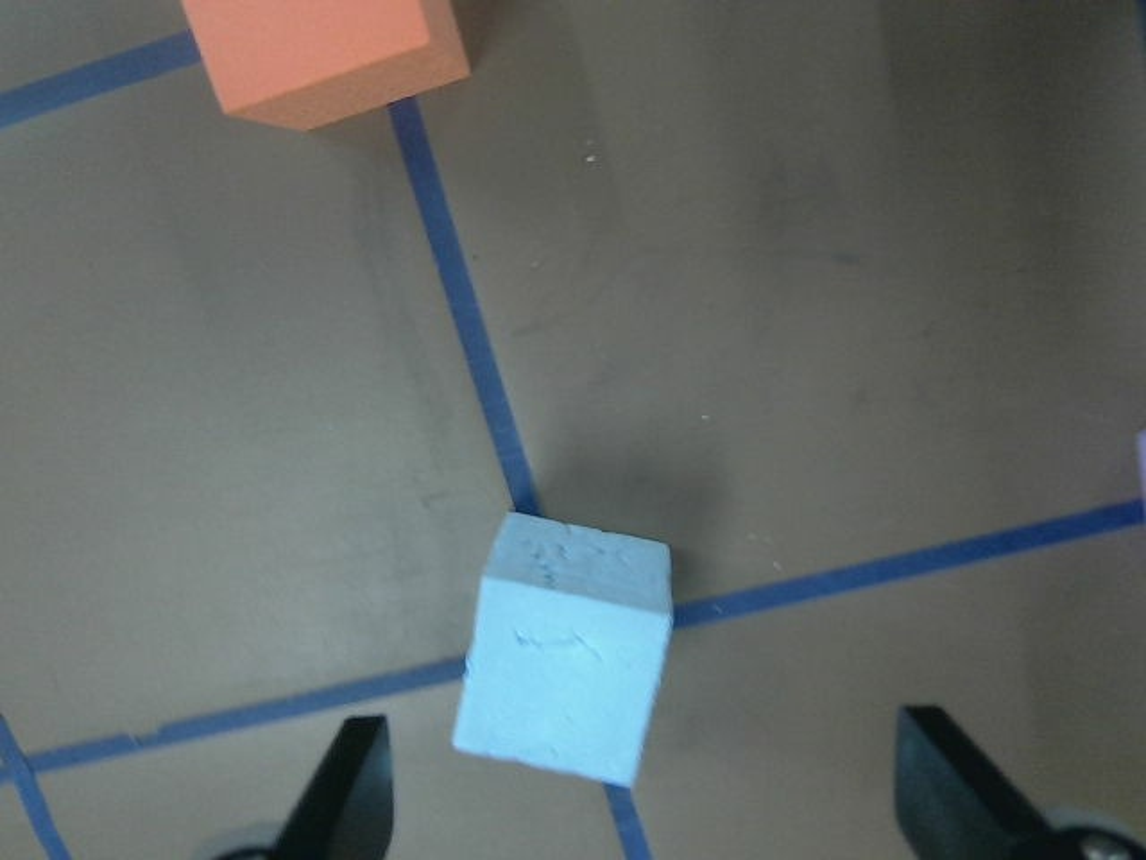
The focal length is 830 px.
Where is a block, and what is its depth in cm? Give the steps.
Location: (575, 601)
Opposite edges: (543, 767), (592, 529)
Size in pixels = √((592 − 543)² + (767 − 529)²) = 243 px
Physical size ≈ 7.8 cm
Depth = focal length × physical size ÷ size in pixels = 830 × 7.8 ÷ 243 = 26.6 cm
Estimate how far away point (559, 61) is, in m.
0.254
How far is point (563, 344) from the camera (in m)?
0.274
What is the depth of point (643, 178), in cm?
26.0
